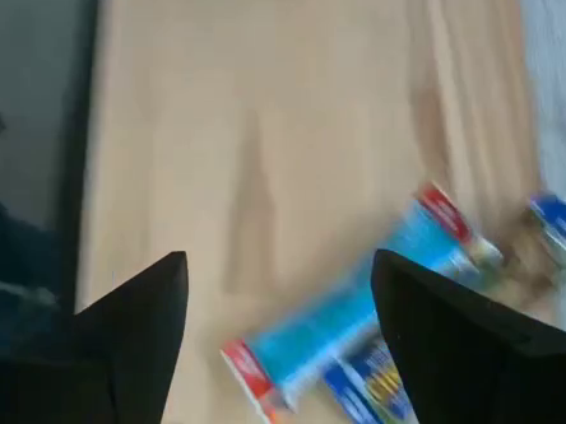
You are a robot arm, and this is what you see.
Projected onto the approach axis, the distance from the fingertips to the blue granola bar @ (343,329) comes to 6 cm.
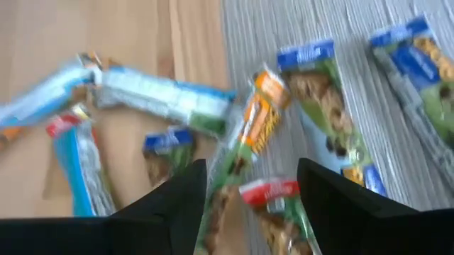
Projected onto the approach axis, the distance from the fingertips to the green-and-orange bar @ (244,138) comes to 4 cm.
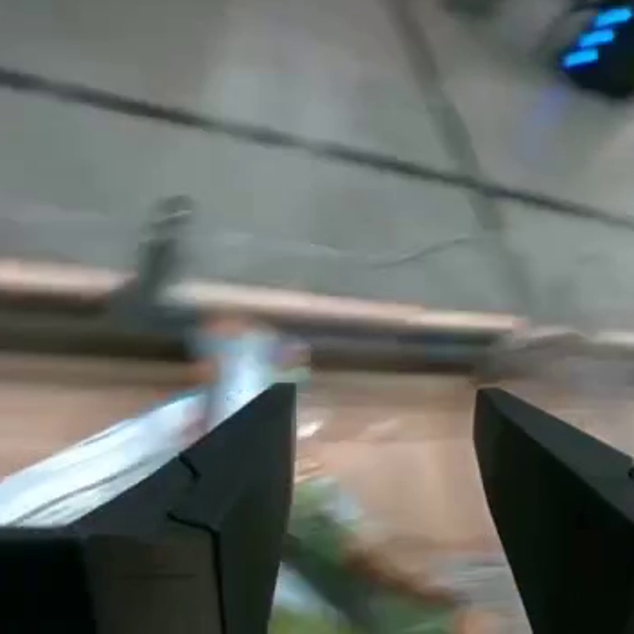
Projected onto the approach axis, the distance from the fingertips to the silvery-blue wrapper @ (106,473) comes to 8 cm.
